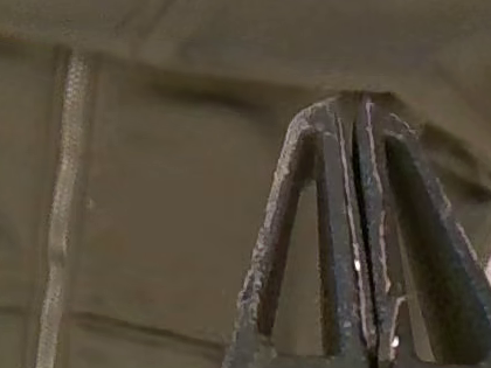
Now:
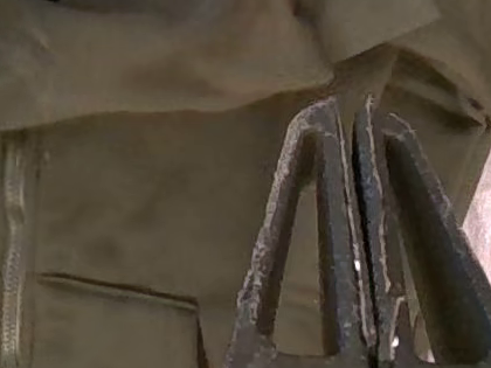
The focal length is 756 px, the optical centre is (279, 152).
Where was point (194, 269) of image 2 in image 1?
[222, 318]
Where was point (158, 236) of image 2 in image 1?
[190, 285]
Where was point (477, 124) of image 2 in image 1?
out of view
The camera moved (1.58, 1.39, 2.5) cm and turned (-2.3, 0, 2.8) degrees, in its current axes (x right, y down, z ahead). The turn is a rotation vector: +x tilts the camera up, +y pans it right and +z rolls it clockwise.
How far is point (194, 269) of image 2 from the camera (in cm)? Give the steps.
Match in image 1: (222, 318)
Lens distortion: small
Without the rotation = (222, 318) rotated by (2.3, 0, -2.8) degrees = (230, 289)
Disparity in x = 230 - 194 = 36 px
Pixels from centre = 230 - 279 = -49 px
Depth = (focal length * move right - pixels from centre * move ahead) / disparity = (756 * 1.58 - (-49) * 2.5) / 36 = (1194.48 - (-122.5)) / 36 = 1316.98 / 36 = 36.6 cm
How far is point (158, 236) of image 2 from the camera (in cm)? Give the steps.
Match in image 1: (190, 285)
Lens distortion: small
Without the rotation = (190, 285) rotated by (2.3, 0, -2.8) degrees = (196, 258)
Disparity in x = 196 - 158 = 38 px
Pixels from centre = 196 - 279 = -83 px
Depth = (focal length * move right - pixels from centre * move ahead) / disparity = (756 * 1.58 - (-83) * 2.5) / 38 = (1194.48 - (-207.5)) / 38 = 1401.98 / 38 = 36.9 cm
